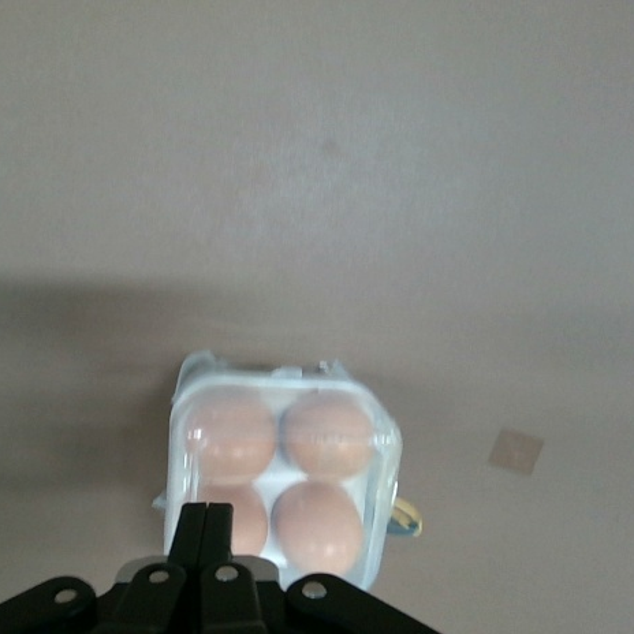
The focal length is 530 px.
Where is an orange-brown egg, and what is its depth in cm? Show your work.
Pixel: (231, 424)
Edge pixels: (231, 388), (231, 484)
Span in pixels = 484 − 388 = 96 px
True span ≈ 4.4 cm
Depth = focal length × true span / span in pixels = 530 × 4.4 / 96 = 24.3 cm
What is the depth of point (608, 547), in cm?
32.2
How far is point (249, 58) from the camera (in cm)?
25.1
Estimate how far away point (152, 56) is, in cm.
24.7
